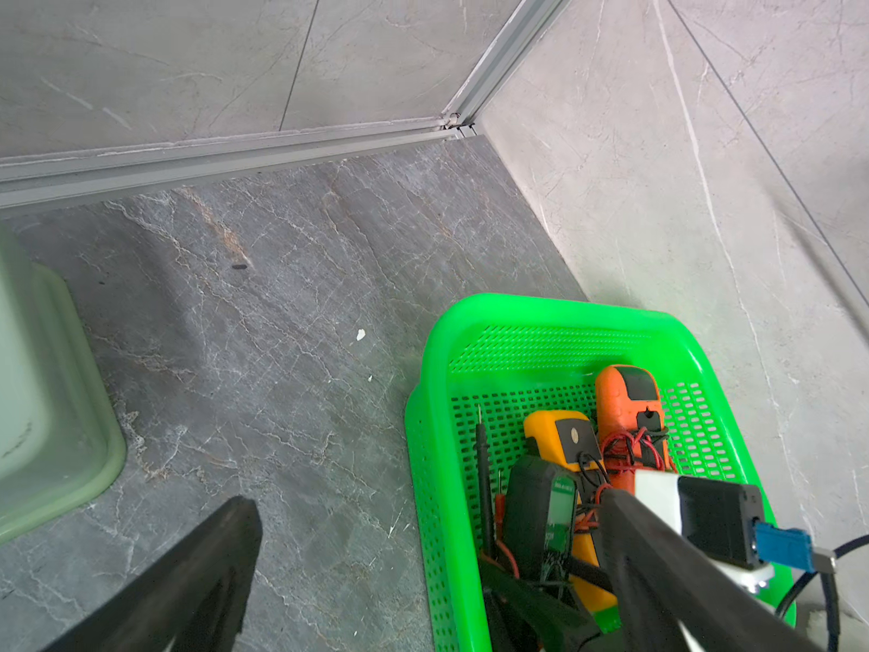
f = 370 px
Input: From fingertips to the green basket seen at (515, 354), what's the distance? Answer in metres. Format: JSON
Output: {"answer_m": 0.227}
